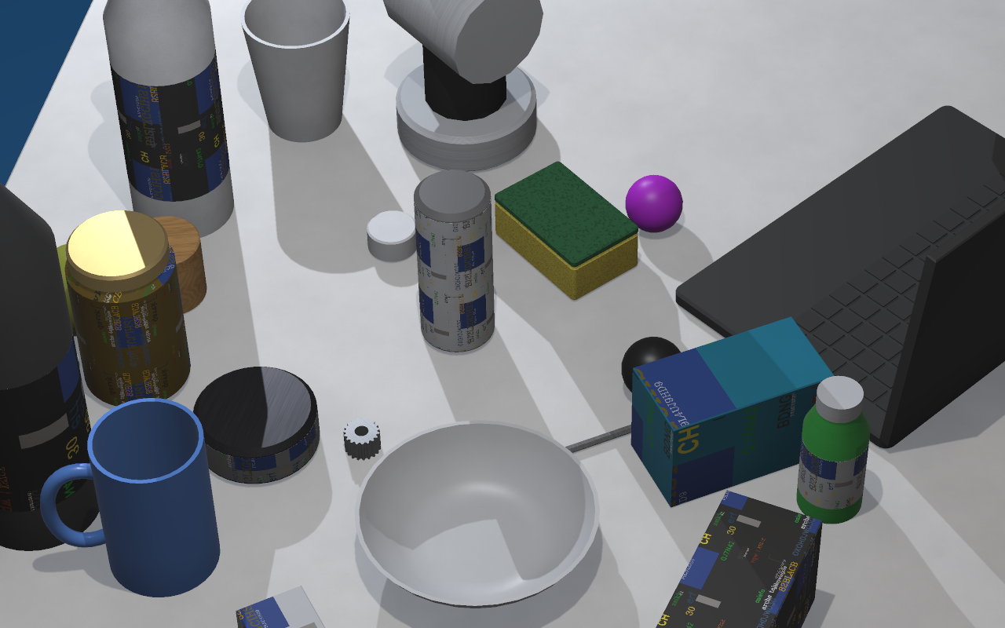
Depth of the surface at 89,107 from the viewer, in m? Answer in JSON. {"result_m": 2.07}
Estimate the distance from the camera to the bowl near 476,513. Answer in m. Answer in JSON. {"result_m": 1.76}
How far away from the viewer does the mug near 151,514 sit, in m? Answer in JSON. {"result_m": 1.66}
